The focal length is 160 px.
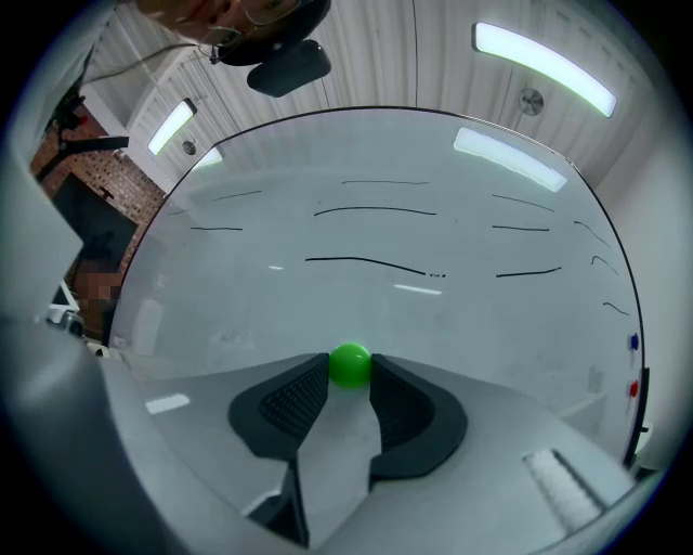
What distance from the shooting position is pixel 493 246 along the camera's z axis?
0.435 feet

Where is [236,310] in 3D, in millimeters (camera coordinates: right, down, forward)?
(-107, 35, 138)

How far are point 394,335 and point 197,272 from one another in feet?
0.779

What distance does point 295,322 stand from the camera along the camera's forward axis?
126 mm

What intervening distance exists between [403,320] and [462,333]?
47mm

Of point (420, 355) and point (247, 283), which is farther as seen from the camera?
point (247, 283)

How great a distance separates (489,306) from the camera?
108 mm

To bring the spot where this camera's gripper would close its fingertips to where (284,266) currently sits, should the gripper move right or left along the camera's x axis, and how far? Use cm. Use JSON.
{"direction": "left", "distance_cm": 5.4}

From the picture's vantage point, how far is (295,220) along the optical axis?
17.7 cm

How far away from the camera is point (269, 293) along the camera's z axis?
5.50 inches

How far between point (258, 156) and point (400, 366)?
17.39 inches

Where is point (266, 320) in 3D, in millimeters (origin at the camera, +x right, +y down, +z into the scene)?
(-70, 40, 129)

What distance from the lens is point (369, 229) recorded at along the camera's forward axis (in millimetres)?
158

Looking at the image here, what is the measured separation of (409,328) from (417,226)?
10.1 cm

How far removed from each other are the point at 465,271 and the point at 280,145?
403mm

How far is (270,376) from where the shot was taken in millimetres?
71

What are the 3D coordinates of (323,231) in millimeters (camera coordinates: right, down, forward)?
(-25, -44, 163)

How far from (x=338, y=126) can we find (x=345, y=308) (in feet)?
1.270

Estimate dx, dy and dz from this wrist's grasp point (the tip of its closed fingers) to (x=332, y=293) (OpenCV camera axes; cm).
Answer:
(-0.5, -3.8, 2.5)

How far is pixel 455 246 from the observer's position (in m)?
0.137

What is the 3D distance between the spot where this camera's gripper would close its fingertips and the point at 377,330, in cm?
3.2

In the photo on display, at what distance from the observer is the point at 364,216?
167 mm

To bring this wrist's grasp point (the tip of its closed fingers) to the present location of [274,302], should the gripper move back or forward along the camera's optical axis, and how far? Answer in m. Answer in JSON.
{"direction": "forward", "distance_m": 0.029}

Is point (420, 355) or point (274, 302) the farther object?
point (274, 302)

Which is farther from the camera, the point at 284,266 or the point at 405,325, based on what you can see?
the point at 284,266
